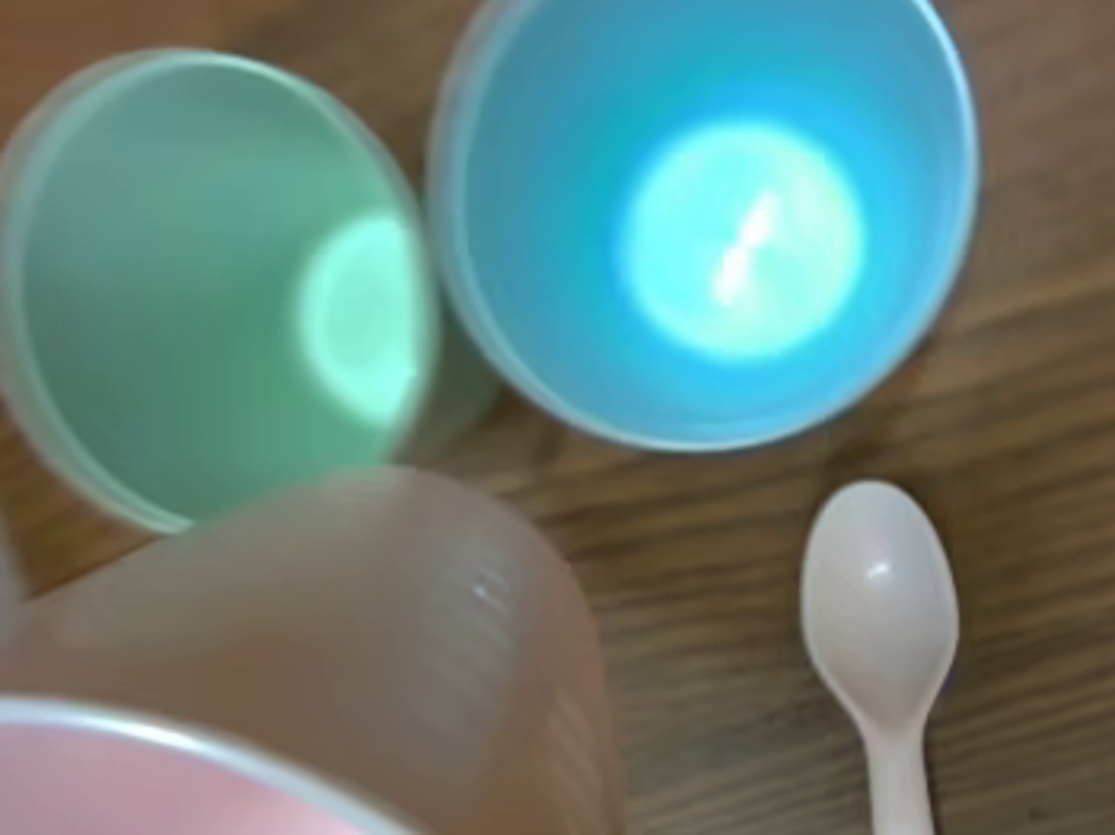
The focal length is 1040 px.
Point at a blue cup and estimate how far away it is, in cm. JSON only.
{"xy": [702, 145], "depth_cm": 22.3}
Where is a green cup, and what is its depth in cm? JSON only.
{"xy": [221, 352], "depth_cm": 21.1}
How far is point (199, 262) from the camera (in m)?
0.202
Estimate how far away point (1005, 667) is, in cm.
22.6
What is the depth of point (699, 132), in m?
0.222
